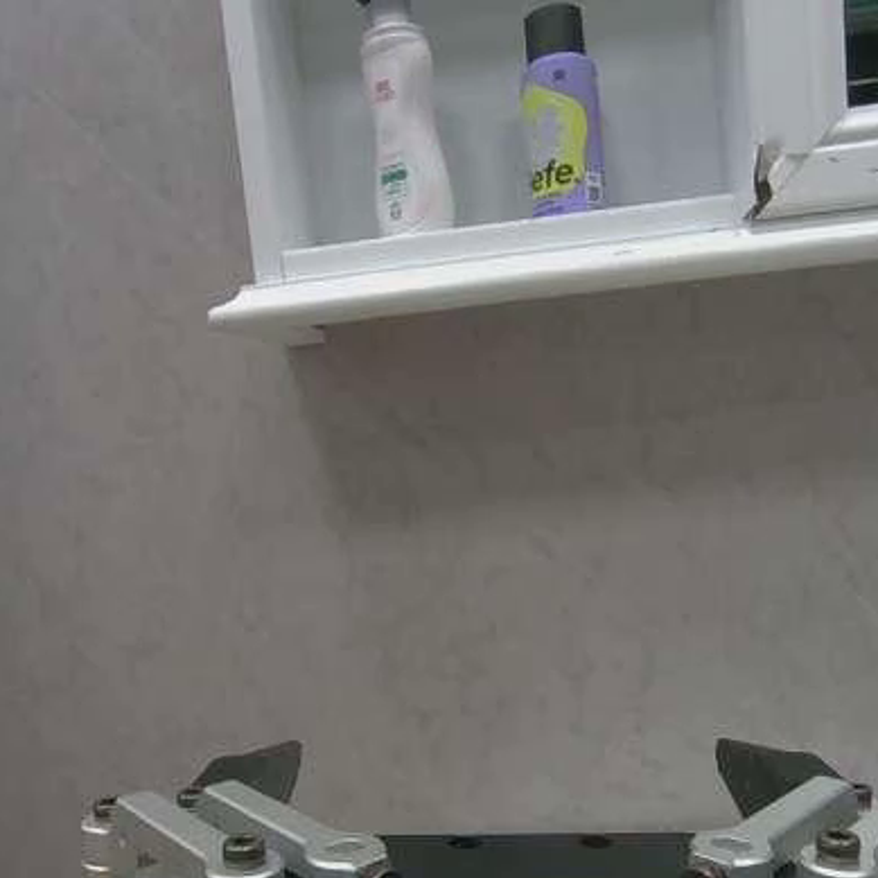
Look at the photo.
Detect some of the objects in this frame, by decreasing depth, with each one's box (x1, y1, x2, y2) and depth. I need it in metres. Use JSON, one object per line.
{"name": "white bottle", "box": [359, 0, 456, 237], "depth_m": 0.510}
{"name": "purple bottle", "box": [521, 5, 605, 217], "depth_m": 0.496}

